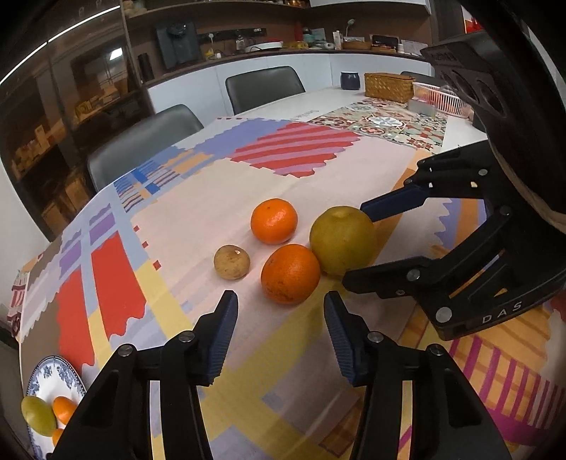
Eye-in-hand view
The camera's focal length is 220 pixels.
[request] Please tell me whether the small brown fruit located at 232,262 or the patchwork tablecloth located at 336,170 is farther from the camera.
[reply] the patchwork tablecloth
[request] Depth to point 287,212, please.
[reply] 174 millimeters
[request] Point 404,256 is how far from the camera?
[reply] 160 millimeters
